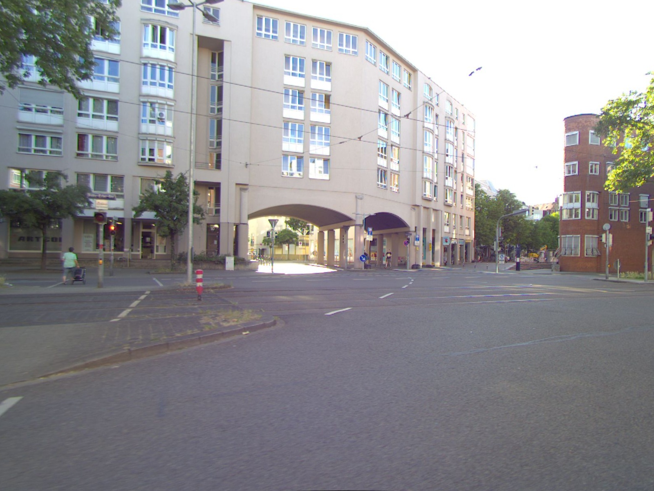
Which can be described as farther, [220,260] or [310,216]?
[310,216]

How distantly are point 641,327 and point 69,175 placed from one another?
108 feet

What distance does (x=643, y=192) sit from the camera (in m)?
47.6

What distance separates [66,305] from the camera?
9.37m

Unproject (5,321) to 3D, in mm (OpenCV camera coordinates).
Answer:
(-5558, 1271, 7245)

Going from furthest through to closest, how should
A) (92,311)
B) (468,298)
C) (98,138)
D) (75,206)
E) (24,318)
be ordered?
1. (98,138)
2. (75,206)
3. (468,298)
4. (92,311)
5. (24,318)

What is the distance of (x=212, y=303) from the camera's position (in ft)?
32.4

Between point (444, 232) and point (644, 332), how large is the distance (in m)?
42.8

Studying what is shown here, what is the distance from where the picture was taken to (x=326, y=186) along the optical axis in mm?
34813

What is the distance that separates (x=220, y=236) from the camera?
31970 mm

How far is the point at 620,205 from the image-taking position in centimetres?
4655

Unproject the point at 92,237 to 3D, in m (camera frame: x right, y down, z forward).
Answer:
(-18.06, -0.60, 32.06)

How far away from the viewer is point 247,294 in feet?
39.1

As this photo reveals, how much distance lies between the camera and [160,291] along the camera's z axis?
1253cm

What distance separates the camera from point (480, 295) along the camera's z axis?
12815 millimetres

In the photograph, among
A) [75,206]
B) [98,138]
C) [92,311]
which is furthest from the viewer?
[98,138]

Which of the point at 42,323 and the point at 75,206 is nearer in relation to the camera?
the point at 42,323

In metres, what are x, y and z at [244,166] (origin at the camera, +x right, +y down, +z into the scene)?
(-6.55, -6.01, 32.42)

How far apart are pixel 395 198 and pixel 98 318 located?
3566 cm

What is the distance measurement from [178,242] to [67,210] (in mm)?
7705

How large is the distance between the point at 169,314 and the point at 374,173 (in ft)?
104

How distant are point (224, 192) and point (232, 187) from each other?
736mm

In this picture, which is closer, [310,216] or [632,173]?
[632,173]
